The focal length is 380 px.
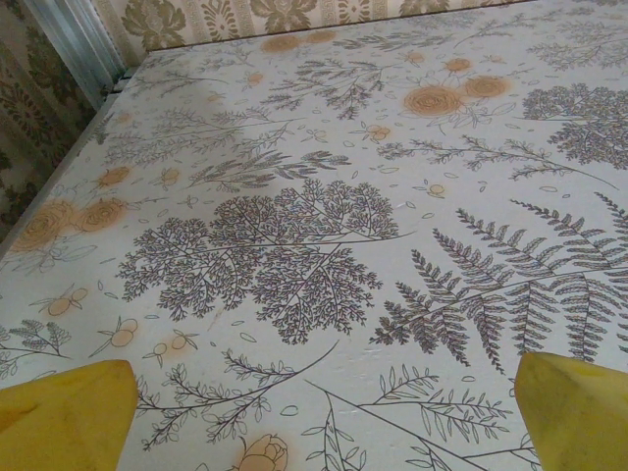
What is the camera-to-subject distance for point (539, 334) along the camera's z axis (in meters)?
0.16

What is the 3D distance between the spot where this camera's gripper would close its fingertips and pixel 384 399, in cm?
6.8

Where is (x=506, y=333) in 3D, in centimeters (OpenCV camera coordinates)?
(8.0, 4.1, 16.0)

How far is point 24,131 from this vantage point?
1.138 ft

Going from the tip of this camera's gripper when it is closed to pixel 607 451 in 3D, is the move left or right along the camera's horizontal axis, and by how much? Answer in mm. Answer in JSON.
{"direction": "right", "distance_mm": 49}

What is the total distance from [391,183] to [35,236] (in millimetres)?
228

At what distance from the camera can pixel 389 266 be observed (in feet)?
0.62

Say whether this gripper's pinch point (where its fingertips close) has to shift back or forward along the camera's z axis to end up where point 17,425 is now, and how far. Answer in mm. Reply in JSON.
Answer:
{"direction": "back", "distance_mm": 29}

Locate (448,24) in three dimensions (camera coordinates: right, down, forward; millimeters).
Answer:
(124, -200, 357)

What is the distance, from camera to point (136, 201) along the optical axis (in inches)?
9.91

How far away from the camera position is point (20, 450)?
62 millimetres

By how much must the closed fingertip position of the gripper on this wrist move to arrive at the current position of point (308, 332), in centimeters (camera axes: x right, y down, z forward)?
(-0.6, 0.9, 8.0)

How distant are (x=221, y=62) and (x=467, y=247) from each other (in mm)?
304

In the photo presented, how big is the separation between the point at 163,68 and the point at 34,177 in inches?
6.32

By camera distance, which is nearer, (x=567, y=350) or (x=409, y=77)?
(x=567, y=350)

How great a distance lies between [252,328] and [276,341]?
0.01 metres

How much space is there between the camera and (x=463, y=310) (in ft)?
0.56

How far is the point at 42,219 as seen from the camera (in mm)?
254

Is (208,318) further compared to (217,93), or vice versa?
(217,93)

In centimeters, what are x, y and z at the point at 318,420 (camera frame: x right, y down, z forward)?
(0.0, 7.2, 14.9)

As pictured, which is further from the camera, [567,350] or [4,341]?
[4,341]

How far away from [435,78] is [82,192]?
0.28 m

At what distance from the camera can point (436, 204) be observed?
0.21 metres

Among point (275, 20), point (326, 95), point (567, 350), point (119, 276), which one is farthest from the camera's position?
point (275, 20)

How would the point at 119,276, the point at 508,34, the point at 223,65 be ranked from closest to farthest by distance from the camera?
the point at 119,276, the point at 508,34, the point at 223,65

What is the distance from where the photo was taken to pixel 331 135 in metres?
0.27

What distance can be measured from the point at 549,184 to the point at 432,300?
0.10m
